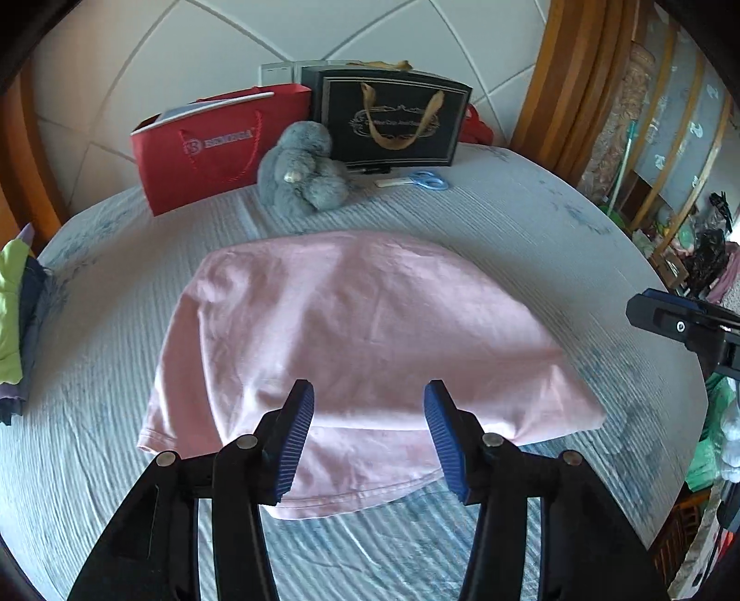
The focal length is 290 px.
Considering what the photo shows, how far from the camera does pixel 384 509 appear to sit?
0.172 m

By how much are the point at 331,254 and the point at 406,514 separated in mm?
235

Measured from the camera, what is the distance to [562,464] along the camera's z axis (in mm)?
61

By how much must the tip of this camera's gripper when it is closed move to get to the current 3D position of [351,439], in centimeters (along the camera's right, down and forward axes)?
(-1.2, 5.6, 6.4)

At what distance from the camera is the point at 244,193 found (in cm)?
37.5

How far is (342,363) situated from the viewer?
201 millimetres

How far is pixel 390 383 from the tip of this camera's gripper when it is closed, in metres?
0.066

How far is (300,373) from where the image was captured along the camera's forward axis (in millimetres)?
190

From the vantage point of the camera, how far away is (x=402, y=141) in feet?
1.327

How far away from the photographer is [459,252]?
34.1 centimetres

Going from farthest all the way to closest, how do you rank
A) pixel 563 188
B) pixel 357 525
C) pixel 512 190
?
pixel 563 188 → pixel 512 190 → pixel 357 525

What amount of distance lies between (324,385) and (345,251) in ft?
0.442

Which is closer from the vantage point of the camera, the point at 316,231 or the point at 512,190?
the point at 316,231

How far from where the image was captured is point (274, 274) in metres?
0.267

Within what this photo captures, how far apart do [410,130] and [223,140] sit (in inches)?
11.64

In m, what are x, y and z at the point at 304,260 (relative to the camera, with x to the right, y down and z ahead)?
(-0.062, -0.054, 0.272)

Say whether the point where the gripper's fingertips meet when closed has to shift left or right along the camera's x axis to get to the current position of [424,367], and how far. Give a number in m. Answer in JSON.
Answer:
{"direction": "right", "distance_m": 0.042}

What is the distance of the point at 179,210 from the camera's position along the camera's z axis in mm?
347

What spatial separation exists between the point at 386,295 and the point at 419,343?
0.052 meters

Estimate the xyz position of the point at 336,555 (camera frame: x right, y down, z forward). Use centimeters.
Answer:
(-2.2, 17.1, 14.8)

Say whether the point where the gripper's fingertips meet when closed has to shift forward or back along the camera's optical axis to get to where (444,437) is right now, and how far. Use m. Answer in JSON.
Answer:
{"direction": "back", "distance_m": 0.043}

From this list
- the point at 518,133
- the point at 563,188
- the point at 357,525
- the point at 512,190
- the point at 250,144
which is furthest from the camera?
the point at 518,133

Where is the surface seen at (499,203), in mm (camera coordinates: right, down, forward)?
(234, -198, 440)

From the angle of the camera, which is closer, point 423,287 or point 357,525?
point 357,525

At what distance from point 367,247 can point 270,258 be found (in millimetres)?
103

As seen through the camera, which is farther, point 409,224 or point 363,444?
point 409,224

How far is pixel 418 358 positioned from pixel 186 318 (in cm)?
21.4
